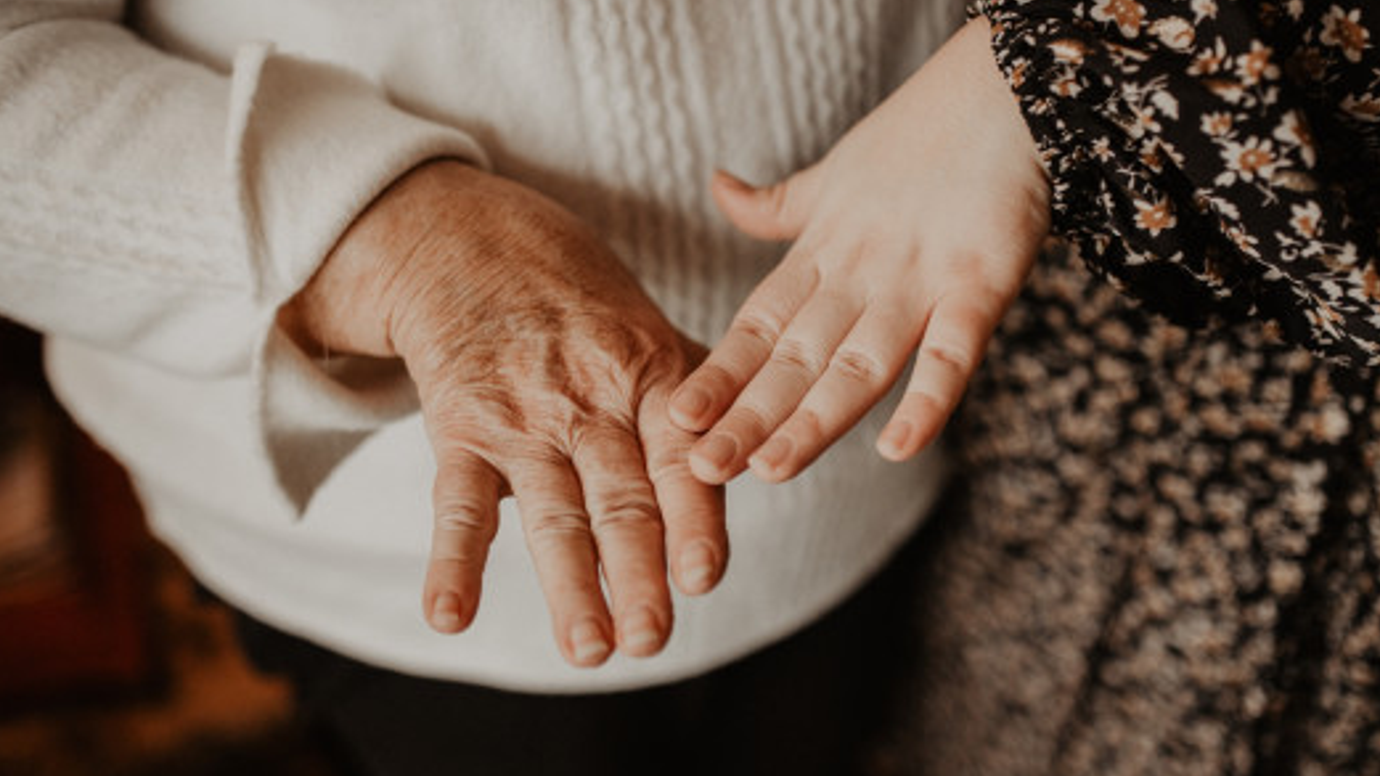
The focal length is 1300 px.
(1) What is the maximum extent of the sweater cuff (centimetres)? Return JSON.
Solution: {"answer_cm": 13.5}
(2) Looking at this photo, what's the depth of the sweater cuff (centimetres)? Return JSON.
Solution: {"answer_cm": 38.8}
